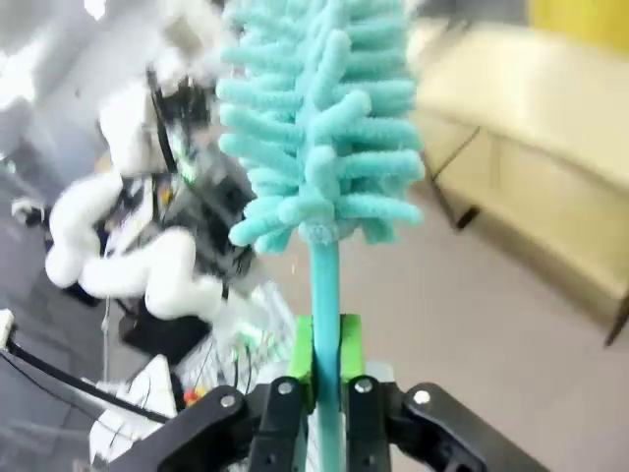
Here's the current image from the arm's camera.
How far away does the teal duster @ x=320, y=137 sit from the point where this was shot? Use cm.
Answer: 9.7 centimeters from the camera.
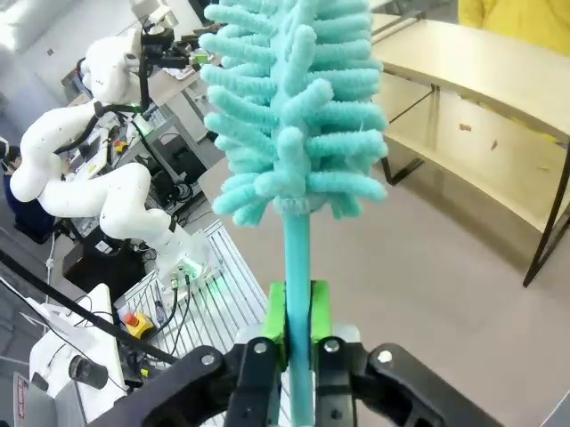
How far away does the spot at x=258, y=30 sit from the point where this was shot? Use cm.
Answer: 10.2 centimeters from the camera.
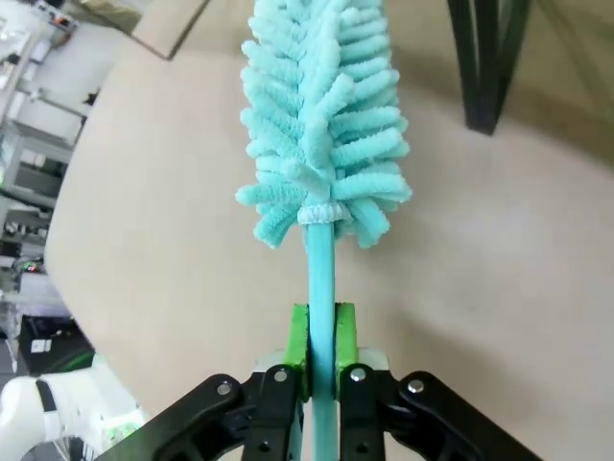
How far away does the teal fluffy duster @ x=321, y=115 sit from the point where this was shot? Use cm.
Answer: 11.1 centimeters from the camera.
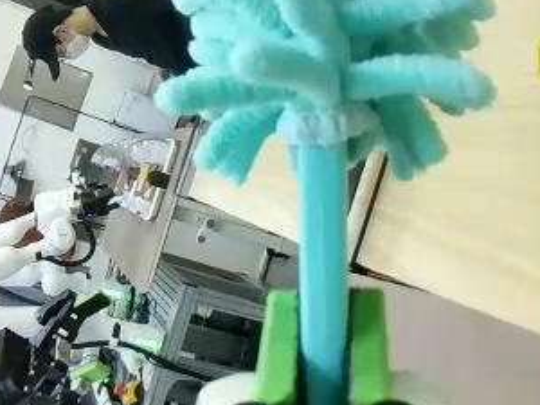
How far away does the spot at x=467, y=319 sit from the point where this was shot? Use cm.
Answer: 76.6 centimeters from the camera.
